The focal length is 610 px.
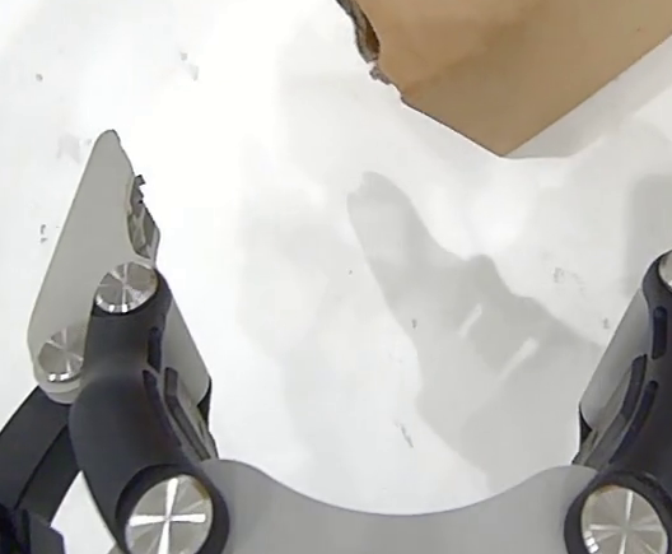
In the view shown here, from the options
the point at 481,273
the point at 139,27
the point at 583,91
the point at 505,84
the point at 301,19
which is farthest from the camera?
the point at 139,27

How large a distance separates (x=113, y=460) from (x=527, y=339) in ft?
0.379

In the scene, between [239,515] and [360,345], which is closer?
[239,515]

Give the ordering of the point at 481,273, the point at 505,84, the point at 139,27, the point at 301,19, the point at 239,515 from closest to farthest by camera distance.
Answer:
the point at 239,515, the point at 505,84, the point at 481,273, the point at 301,19, the point at 139,27

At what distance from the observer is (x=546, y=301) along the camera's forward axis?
0.164m

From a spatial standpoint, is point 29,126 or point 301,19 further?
point 29,126

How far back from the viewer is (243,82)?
0.210 metres

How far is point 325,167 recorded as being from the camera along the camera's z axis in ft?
0.642

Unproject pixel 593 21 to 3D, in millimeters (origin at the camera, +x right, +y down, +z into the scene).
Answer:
(47, -47, 105)

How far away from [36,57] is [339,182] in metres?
0.160

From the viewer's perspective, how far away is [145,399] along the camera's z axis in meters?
0.082

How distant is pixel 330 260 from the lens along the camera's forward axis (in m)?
0.196

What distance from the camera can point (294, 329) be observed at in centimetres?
20.3

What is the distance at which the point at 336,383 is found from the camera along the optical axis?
0.197m

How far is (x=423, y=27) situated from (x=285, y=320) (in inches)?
4.95

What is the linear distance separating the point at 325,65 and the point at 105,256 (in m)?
0.115

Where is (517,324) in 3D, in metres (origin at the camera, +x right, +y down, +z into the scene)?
(0.046, 0.014, 0.169)

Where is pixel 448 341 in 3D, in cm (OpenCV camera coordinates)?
(2.9, 1.9, 17.9)

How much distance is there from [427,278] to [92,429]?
11.2 centimetres

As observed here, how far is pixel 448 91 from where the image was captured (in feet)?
0.342

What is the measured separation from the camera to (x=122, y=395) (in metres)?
0.084

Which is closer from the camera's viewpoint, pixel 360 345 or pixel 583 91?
pixel 583 91

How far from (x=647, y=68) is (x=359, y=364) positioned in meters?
0.118
